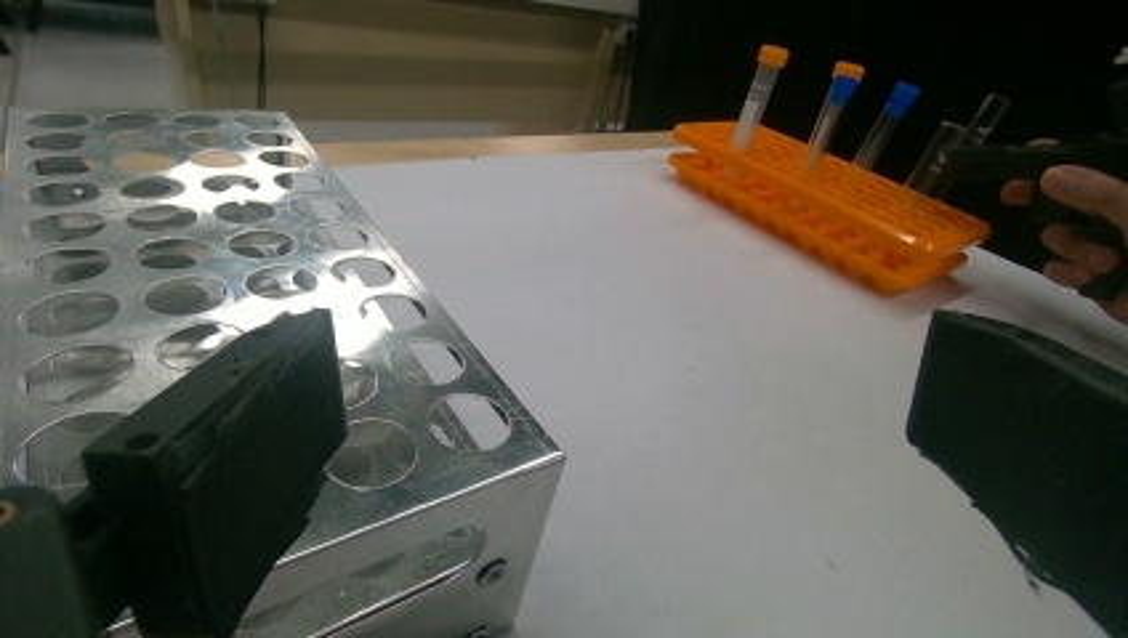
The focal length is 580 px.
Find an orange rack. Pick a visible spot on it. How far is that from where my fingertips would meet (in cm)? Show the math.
Where the fingertips would meet: at (612, 357), depth ≈ 11.4 cm
Orange rack: at (879, 232), depth ≈ 40.1 cm
Ahead = object depth − fingertip depth = 40.1 − 11.4 = 28.7 cm
Right of the fingertips ≈ 21.1 cm
Down from the fingertips ≈ -6.8 cm
Distance = √(ahead² + right² + down²) = √(28.7² + 21.1² + (-6.8)²) = 36.3 cm
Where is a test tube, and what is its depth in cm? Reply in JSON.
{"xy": [772, 54], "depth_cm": 44.0}
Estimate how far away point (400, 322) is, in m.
0.162
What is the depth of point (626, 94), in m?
1.940
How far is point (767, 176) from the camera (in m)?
0.456
